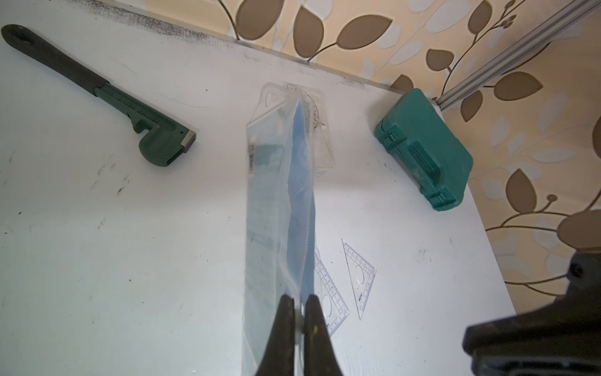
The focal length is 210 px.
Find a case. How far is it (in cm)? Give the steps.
Pixel: (423, 146)
Edges: (392, 106), (464, 194)
Apparent size = √((464 - 392)² + (194 - 106)²) = 114 px
Actual size ≈ 24.4 cm
Depth = focal length · actual size / apparent size = 210 · 24.4 / 114 = 44.9 cm
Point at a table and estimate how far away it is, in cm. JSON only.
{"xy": [130, 260], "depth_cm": 23.2}
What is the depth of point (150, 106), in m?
0.293
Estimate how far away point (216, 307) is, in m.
0.253
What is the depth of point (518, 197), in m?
0.566
